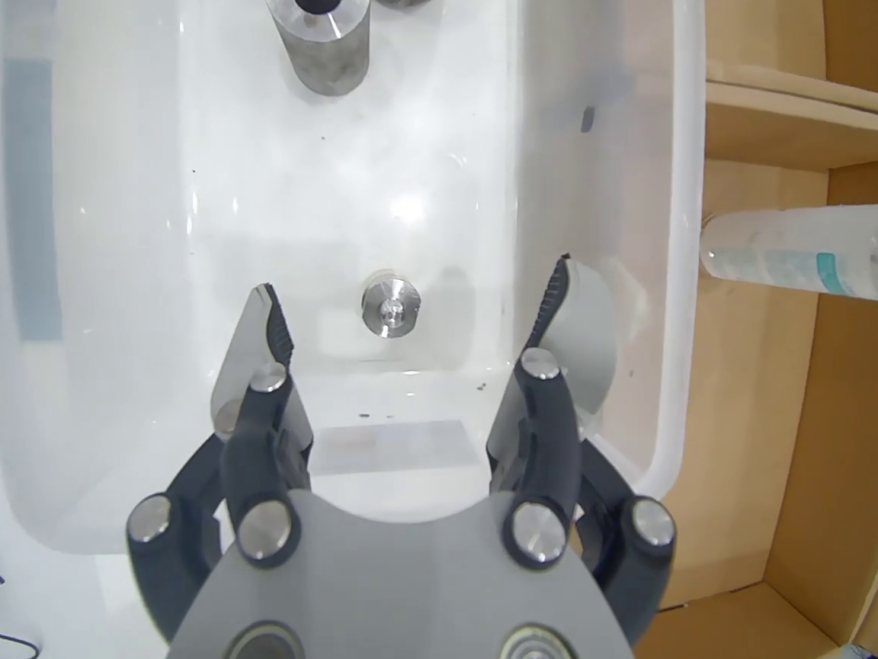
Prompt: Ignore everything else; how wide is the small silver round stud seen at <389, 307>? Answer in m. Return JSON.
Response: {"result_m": 0.025}

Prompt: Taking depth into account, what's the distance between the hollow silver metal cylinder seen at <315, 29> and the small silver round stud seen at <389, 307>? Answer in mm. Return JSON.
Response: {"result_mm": 108}

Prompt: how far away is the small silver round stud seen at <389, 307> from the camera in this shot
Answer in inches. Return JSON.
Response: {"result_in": 6.1}

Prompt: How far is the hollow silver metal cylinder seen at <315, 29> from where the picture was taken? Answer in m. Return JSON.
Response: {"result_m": 0.127}

